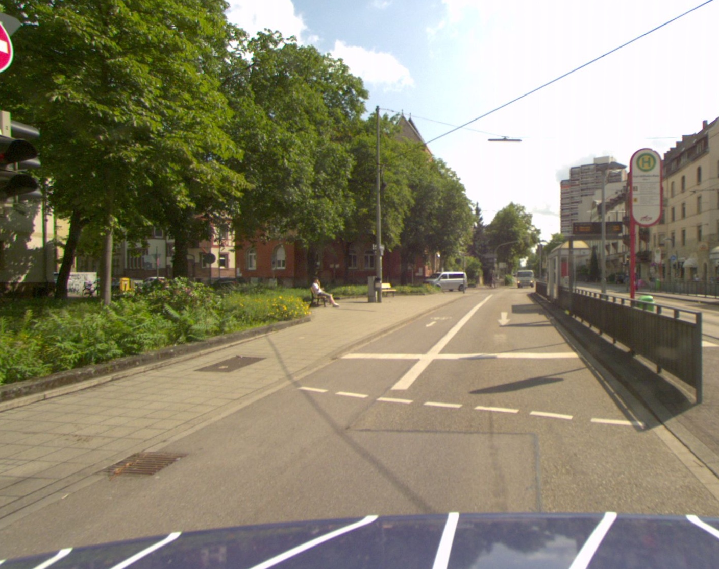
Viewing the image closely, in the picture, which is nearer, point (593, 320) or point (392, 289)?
point (593, 320)

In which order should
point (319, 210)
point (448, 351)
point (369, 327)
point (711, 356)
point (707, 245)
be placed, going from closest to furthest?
point (711, 356), point (448, 351), point (369, 327), point (319, 210), point (707, 245)

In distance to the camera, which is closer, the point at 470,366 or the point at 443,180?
the point at 470,366

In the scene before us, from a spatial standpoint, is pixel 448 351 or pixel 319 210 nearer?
pixel 448 351

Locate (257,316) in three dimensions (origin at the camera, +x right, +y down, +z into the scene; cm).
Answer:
(-253, 86, 1320)

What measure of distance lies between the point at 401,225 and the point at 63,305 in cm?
2150

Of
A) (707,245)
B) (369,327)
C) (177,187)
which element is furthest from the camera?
(707,245)

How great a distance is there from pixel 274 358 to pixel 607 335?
6942mm

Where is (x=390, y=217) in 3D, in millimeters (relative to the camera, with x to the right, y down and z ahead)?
(2159, -4112, 29027)

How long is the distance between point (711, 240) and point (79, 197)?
55381 mm

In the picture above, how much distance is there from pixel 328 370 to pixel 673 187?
214 ft

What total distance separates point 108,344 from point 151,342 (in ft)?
2.87

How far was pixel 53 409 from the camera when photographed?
22.8ft

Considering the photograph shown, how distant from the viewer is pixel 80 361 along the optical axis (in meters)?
7.90

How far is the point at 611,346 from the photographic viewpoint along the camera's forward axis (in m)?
8.84

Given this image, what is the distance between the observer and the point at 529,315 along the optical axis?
17.0m

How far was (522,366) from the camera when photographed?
7755 mm

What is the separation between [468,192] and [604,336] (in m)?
27.6

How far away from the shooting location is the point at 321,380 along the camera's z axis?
318 inches

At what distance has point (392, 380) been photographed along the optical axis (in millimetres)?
7877

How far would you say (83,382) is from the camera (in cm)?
763

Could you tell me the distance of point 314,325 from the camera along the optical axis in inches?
579

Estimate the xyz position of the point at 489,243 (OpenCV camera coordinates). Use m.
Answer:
(20.23, -6.20, 68.71)
